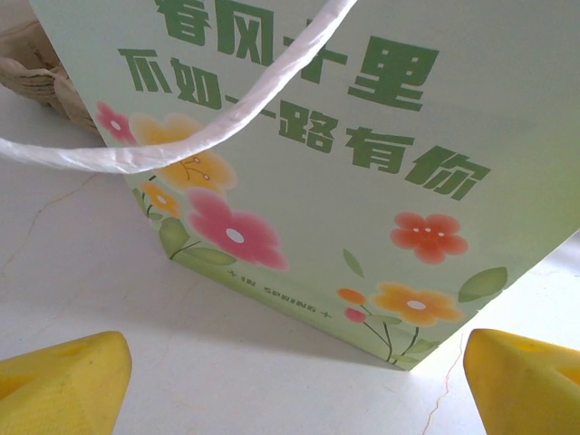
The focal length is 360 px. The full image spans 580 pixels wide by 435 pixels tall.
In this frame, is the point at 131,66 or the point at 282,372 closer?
the point at 131,66

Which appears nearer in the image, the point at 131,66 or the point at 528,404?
the point at 528,404

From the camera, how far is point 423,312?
0.176 meters

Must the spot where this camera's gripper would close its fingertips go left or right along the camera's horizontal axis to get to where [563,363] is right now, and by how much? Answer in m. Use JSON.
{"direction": "right", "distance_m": 0.053}

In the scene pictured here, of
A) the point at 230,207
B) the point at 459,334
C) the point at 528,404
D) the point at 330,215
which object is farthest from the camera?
the point at 459,334

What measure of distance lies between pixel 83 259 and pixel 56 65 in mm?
255

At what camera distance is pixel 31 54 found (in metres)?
0.382

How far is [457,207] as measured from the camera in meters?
0.114

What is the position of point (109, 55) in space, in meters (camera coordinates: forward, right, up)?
(0.126, -0.065, 0.058)

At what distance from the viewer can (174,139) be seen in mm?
150

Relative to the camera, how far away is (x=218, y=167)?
0.152 m

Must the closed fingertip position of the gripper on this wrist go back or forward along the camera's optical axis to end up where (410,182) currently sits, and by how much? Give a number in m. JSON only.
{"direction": "forward", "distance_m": 0.020}

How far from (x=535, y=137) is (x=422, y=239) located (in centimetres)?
5.5

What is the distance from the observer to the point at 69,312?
26.4 cm

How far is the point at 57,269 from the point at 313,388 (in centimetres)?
22.1

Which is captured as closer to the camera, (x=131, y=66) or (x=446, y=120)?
(x=446, y=120)

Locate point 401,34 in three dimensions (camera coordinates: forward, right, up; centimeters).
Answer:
(8.1, 2.6, 4.2)

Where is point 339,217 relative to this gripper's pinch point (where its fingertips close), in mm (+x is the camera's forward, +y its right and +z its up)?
(50, 18, 34)

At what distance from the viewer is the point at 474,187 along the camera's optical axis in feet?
0.344

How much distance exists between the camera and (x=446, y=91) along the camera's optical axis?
0.087m

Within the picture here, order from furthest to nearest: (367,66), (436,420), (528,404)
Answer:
(436,420)
(367,66)
(528,404)

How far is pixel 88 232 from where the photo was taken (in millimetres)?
307

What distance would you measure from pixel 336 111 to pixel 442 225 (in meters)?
0.054

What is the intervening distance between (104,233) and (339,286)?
0.222m

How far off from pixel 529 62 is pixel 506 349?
6.2 centimetres

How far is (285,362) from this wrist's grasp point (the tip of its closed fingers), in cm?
16.9

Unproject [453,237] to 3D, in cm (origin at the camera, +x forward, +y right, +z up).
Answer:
(12.5, 5.8, -0.7)
